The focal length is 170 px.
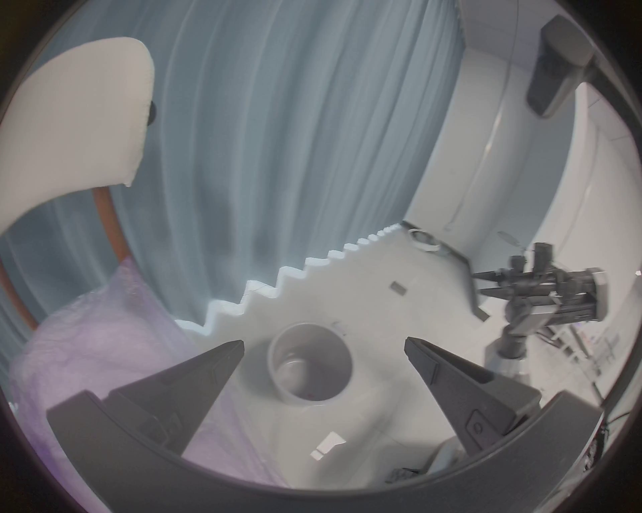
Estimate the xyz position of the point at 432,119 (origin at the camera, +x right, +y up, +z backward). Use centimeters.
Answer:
(104.1, 128.1, -116.7)

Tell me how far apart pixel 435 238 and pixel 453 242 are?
289 mm

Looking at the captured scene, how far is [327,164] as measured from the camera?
2.204 feet

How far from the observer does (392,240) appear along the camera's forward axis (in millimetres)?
1765

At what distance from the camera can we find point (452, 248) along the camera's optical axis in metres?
1.900

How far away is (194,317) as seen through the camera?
531 mm

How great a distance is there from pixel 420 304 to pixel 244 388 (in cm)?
108.8

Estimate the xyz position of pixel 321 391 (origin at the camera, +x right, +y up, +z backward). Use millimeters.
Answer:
(0, -475, -516)

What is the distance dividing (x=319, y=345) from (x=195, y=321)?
1.545 feet

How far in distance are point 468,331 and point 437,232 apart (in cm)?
142.1

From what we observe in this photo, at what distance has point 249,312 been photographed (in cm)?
72.3

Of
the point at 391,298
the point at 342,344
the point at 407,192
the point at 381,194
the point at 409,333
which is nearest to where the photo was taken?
the point at 342,344

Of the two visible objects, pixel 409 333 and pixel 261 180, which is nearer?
pixel 261 180

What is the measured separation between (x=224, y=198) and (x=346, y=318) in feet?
2.403

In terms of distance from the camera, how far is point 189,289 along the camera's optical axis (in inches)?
18.40

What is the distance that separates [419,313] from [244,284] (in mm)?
1010

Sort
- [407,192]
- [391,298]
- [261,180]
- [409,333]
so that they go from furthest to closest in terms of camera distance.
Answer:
1. [407,192]
2. [391,298]
3. [409,333]
4. [261,180]

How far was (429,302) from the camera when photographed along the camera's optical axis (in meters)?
1.076

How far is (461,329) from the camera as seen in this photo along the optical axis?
35.48 inches

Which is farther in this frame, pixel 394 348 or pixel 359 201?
pixel 359 201

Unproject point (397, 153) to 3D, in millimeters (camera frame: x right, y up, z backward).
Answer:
(534, 720, -1038)

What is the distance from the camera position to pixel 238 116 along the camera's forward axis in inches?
12.25

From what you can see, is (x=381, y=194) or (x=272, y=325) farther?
(x=381, y=194)
